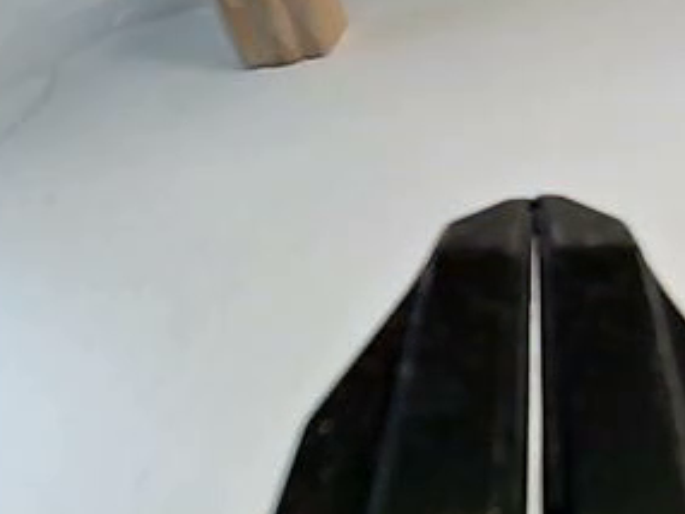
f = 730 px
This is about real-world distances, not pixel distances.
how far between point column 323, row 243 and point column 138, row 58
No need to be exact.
191 millimetres
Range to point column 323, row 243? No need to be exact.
179 millimetres
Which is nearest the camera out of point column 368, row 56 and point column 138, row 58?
point column 368, row 56
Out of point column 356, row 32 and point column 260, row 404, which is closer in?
point column 260, row 404
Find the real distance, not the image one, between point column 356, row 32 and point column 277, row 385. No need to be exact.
140 millimetres
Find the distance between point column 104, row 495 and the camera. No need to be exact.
160 millimetres
